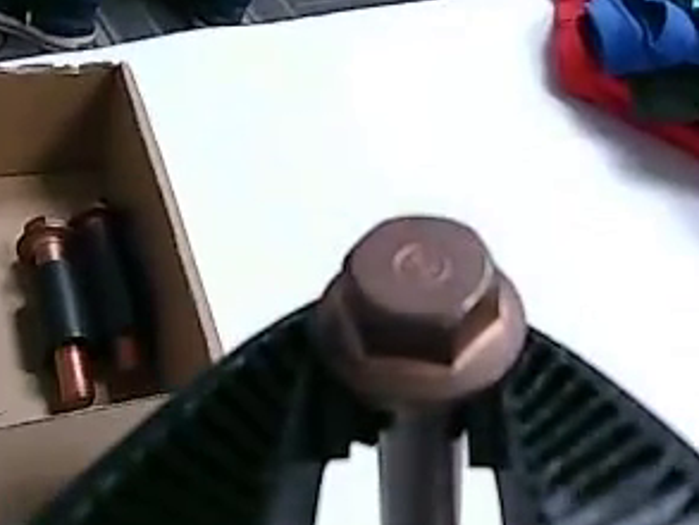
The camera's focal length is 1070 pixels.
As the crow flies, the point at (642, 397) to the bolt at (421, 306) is 30.3 centimeters.
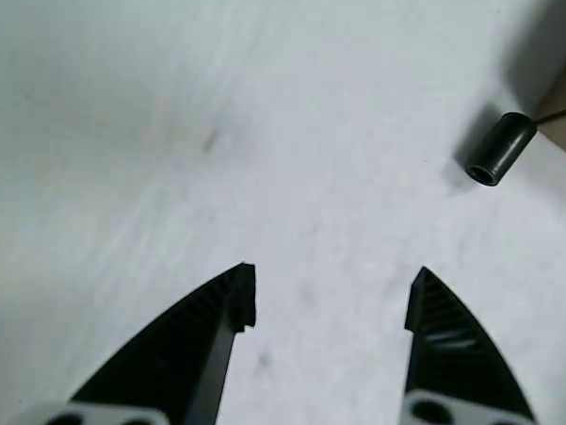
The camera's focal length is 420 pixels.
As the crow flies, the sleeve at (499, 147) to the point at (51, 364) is 23.2 centimeters.
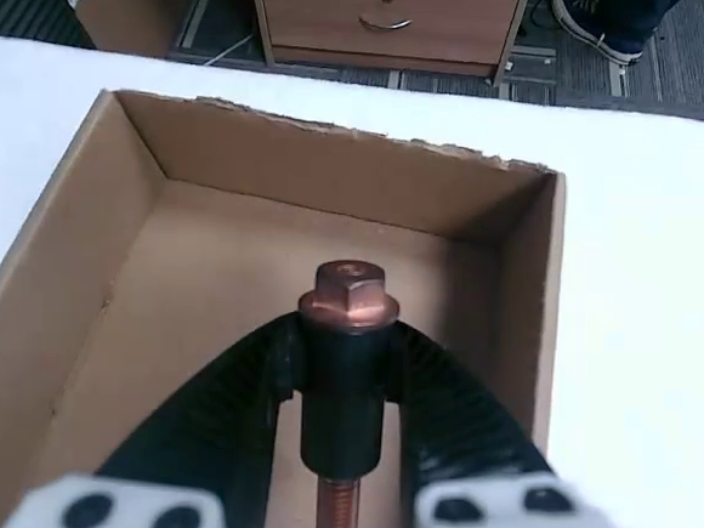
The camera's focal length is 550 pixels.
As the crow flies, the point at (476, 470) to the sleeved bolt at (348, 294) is 4.7 centimeters.
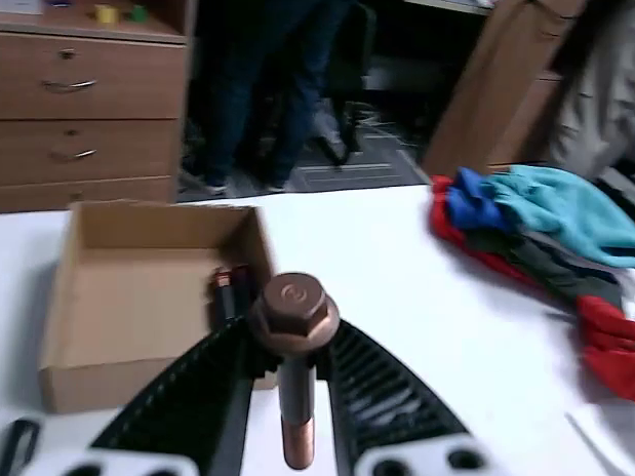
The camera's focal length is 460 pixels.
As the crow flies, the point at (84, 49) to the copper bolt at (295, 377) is 108.1 centimeters.
